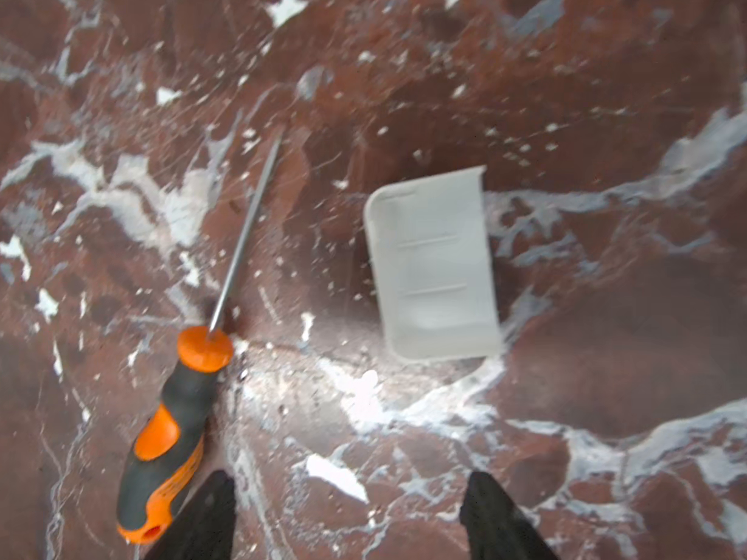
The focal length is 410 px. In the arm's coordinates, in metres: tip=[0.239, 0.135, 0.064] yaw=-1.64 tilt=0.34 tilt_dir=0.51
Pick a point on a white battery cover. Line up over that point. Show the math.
White battery cover: at (434, 266)
Going straight down, the gripper lands at: (369, 372)
Error right in the picture ~ 0.021 m
Error up in the picture ~ 0.039 m
Picture right, in the arm's axes = (cos(yaw), sin(yaw)) = (cos(-1.64), sin(-1.64)) = (-0.069, -0.998)
Picture up, in the arm's axes = (-sin(yaw), cos(yaw)) = (0.998, -0.069)
Move = error right * picture right + error up * picture up = 0.021 * (-0.069, -0.998) + 0.039 * (0.998, -0.069) = (0.037, -0.024) m
Target = tip + move = (0.239, 0.135) + (0.037, -0.024) = (0.276, 0.111) m
Distance to move = sqrt(0.037**2 + (-0.024)**2) = 0.044 m
Lined up already (within 0.02 m)? 0.044 >= 0.02, so no
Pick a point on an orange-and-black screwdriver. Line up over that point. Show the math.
Orange-and-black screwdriver: at (168, 444)
Going straight down, the gripper lands at: (369, 372)
Error right in the picture ~ -0.068 m
Error up in the picture ~ -0.021 m
Picture right, in the arm's axes = (cos(yaw), sin(yaw)) = (cos(-1.64), sin(-1.64)) = (-0.069, -0.998)
Picture up, in the arm's axes = (-sin(yaw), cos(yaw)) = (0.998, -0.069)
Move = error right * picture right + error up * picture up = -0.068 * (-0.069, -0.998) + (-0.021) * (0.998, -0.069) = (-0.016, 0.069) m
Target = tip + move = (0.239, 0.135) + (-0.016, 0.069) = (0.223, 0.204) m
Distance to move = sqrt((-0.016)**2 + 0.069**2) = 0.071 m
Lined up already (within 0.02 m)? 0.071 >= 0.02, so no
